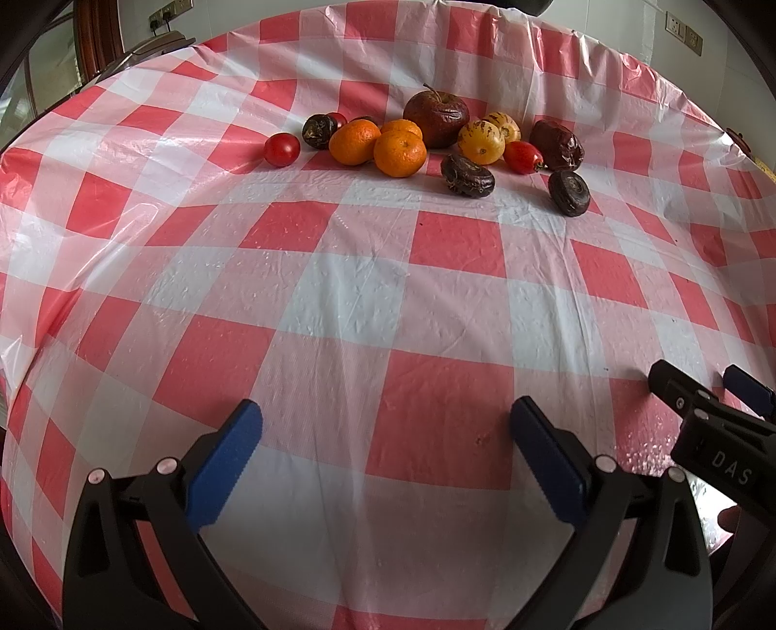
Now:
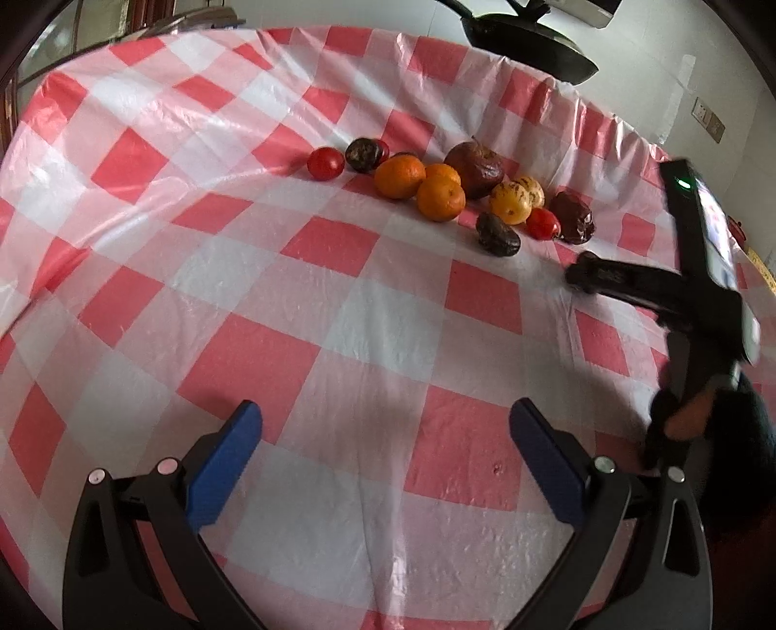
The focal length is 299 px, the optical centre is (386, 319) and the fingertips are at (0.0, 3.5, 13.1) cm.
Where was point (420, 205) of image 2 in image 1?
[378, 164]
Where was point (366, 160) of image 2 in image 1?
[322, 136]
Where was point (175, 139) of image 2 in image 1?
[132, 169]
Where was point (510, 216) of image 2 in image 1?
[483, 156]
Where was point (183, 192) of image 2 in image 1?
[153, 214]
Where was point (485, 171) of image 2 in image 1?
[445, 115]
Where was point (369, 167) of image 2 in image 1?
[327, 141]
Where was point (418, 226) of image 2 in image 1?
[380, 186]
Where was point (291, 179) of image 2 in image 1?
[252, 174]
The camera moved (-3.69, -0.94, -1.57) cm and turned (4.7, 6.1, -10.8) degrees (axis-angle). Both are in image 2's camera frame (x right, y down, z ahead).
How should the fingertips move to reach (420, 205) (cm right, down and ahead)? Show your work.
Match in image 1: (378, 164)
Lens distortion: significant, but it mostly cancels in the depth
Corrected for the turn = (378, 164) rotated by (-4.7, -6.1, 10.8) degrees = (373, 192)
Disparity in x = 373 - 420 = -47 px
Pixels from centre = 373 - 386 = -13 px
Depth = (focal length * move right - pixels from centre * move ahead) / disparity = (299 * (-3.69) - (-13) * (-1.57)) / (-47) = (-1103.31 - 20.41) / (-47) = -1123.72 / (-47) = 23.9 cm
Right of the camera: about 2.8 cm
Down from the camera: about -9.6 cm
From the fingertips = (right, down, depth) - fingertips = (2.8, -9.6, 23.9) - (0.0, 3.5, 13.1) = (2.8, -13.1, 10.8) cm
If I closed now, would that point be between the fingertips? no
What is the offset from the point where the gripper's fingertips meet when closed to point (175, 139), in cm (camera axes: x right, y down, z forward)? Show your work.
Match in image 1: (132, 169)
Lens distortion: too large to triangulate
Depth: about 17.1 cm
Right of the camera: about -17.9 cm
Down from the camera: about -15.3 cm
From the fingertips = (right, down, depth) - fingertips = (-17.9, -15.3, 17.1) - (0.0, 3.5, 13.1) = (-17.9, -18.8, 4.0) cm
If I closed now, would that point be between the fingertips? no
